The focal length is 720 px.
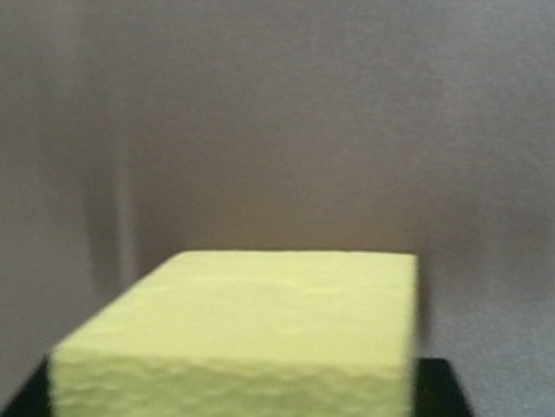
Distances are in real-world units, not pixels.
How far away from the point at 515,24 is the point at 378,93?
0.113ft

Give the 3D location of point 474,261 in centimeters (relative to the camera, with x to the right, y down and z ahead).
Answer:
(4.7, 1.2, 17.0)

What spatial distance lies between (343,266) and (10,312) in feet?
0.314

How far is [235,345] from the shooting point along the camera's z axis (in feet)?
0.389

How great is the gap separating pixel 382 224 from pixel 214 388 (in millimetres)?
71

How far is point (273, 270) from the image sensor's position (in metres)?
0.162

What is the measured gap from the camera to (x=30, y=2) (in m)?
0.180

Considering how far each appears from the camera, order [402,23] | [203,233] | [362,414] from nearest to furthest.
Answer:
1. [362,414]
2. [402,23]
3. [203,233]

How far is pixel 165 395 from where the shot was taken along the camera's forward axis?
0.385 feet

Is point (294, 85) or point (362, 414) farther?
point (294, 85)

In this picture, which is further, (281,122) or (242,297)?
(281,122)

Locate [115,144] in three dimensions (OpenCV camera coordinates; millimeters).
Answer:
(-41, -17, 183)

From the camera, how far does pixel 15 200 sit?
0.629 ft

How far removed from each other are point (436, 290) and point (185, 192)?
66 mm

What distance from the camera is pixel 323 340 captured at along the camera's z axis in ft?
0.393

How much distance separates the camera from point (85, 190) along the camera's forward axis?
0.187 m

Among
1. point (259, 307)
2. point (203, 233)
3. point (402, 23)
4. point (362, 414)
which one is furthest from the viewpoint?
point (203, 233)

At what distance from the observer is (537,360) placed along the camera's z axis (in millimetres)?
172

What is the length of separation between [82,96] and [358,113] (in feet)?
0.233

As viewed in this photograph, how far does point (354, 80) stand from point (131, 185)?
0.206ft

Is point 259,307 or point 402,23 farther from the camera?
point 402,23

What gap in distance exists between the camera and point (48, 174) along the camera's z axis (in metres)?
0.188

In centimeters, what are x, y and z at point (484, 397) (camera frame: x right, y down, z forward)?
(5.0, 4.5, 17.6)
